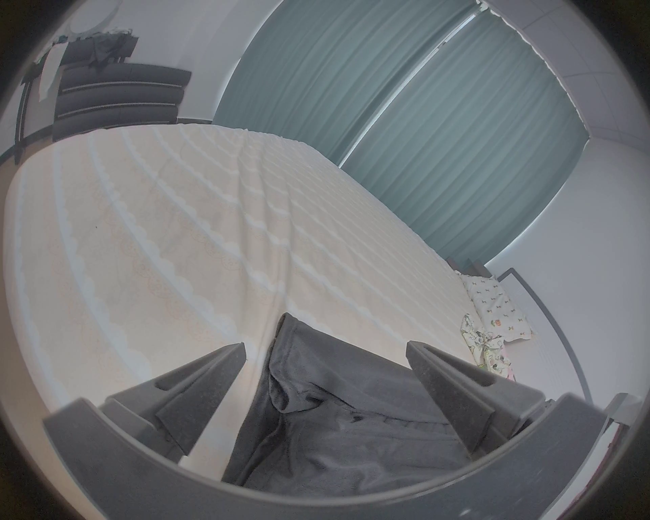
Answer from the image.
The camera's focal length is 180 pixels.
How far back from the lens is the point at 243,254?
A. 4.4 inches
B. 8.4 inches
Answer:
B
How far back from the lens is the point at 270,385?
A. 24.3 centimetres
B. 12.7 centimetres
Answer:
B
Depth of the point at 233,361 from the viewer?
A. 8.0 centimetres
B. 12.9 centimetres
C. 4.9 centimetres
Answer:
A
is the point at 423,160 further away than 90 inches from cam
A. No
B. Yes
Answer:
A
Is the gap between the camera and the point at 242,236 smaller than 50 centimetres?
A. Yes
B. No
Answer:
A
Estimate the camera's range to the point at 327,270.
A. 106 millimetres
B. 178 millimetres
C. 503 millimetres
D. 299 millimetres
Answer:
D
